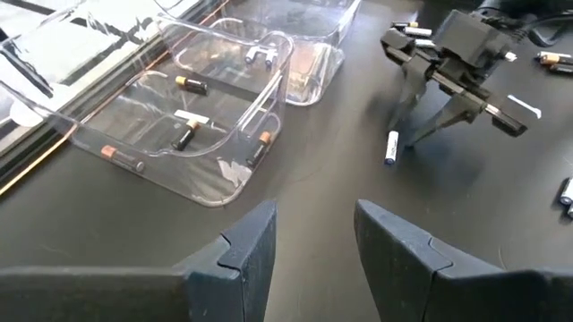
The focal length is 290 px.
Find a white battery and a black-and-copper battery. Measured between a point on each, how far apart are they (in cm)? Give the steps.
White battery: at (392, 135), depth ≈ 34.2 cm
Black-and-copper battery: at (260, 148), depth ≈ 32.4 cm
Gap in the image plane ≈ 15.6 cm
Depth gap = 34.2 − 32.4 = 1.8 cm
Distance = √(gap in the image plane² + depth gap²) = √(15.6² + 1.8²) = 15.7 cm
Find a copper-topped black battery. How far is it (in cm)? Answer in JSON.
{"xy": [190, 129], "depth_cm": 34.6}
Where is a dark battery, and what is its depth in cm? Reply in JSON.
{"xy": [195, 86], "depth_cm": 38.3}
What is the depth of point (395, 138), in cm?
33.9
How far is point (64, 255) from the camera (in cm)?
26.7
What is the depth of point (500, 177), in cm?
31.5
